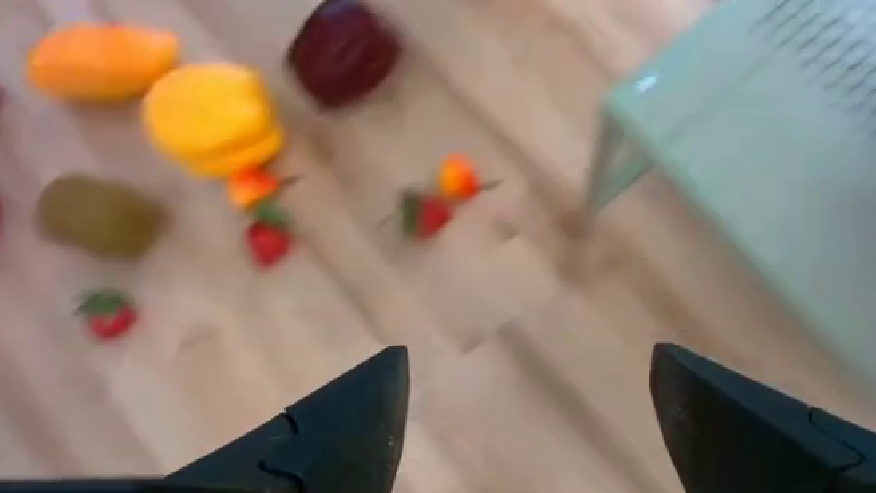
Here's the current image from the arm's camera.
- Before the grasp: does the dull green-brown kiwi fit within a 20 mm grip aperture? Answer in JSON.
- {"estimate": false}
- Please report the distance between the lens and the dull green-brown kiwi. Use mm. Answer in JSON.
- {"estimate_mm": 362}
